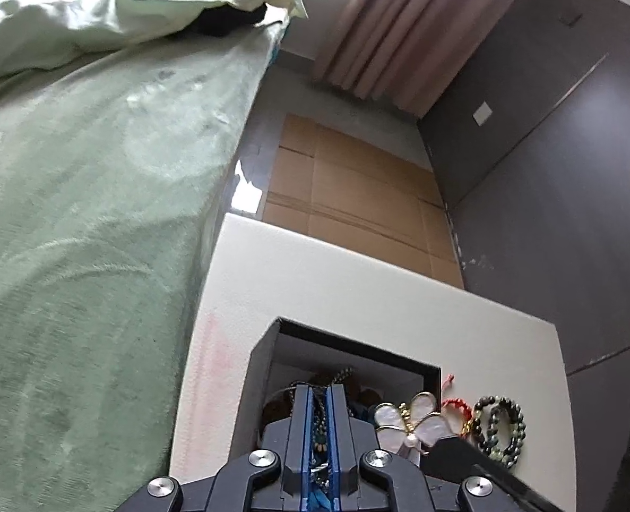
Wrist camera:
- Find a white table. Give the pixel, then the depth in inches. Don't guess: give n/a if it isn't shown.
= column 315, row 280, 9.5 in
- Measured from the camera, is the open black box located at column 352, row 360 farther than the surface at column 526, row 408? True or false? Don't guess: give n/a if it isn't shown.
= false
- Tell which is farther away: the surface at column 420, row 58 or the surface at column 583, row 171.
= surface at column 420, row 58
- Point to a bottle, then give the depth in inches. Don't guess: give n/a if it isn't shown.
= n/a
